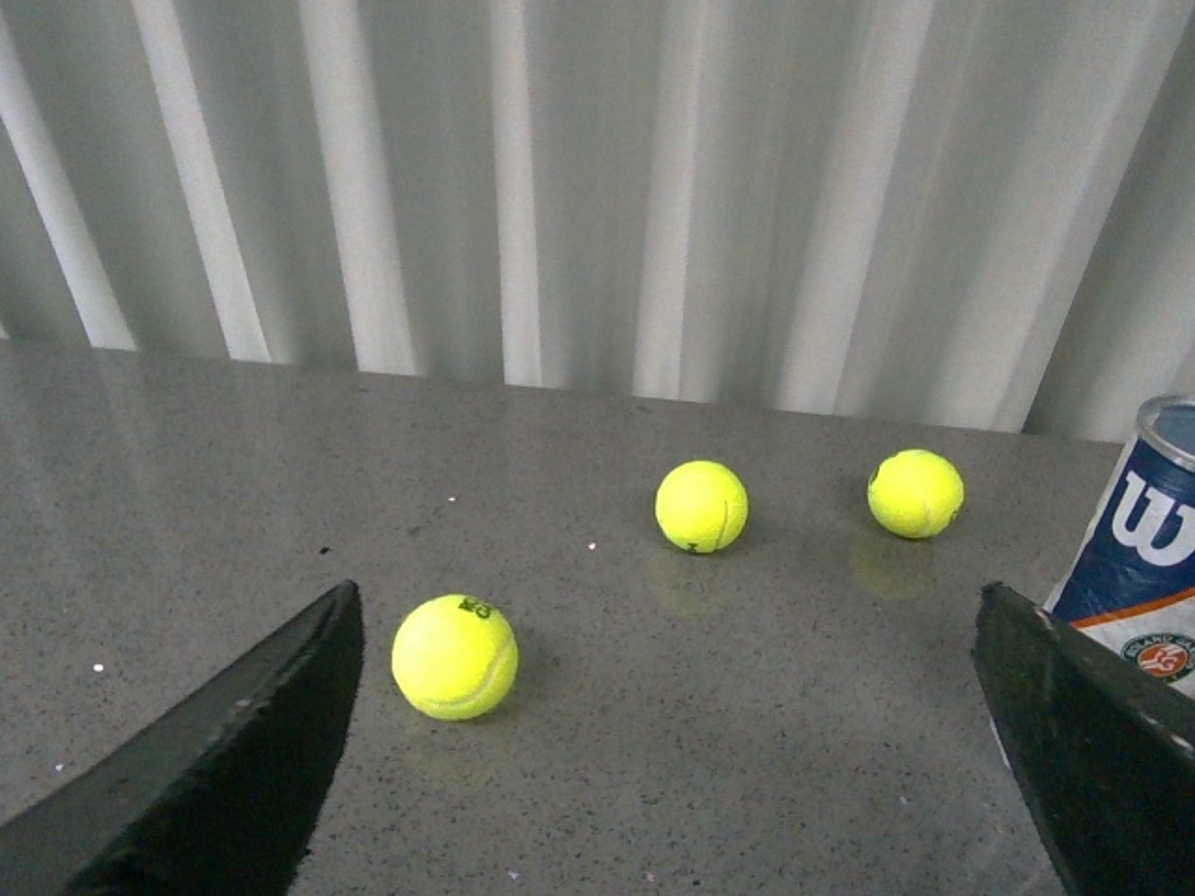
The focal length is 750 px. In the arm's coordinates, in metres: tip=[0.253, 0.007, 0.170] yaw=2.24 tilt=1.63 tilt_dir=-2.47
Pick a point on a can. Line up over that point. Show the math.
Can: pixel (1143, 540)
Where the gripper would land: below the image
Offset right in the image: about 0.223 m
Offset up in the image: about 0.178 m
Image right, in the arm's axes = (cos(yaw), sin(yaw)) = (cos(2.24), sin(2.24)) = (-0.620, 0.784)
Image up, in the arm's axes = (-sin(yaw), cos(yaw)) = (-0.784, -0.620)
Move = offset right * image right + offset up * image up = 0.223 * (-0.620, 0.784) + 0.178 * (-0.784, -0.620) = (-0.278, 0.064) m
Target = tip + move = (0.253, 0.007) + (-0.278, 0.064) = (-0.025, 0.071) m
Length of the move = sqrt((-0.278)^2 + 0.064^2) = 0.285 m
Lined up already (within 0.02 m)? 0.285 >= 0.02, so no
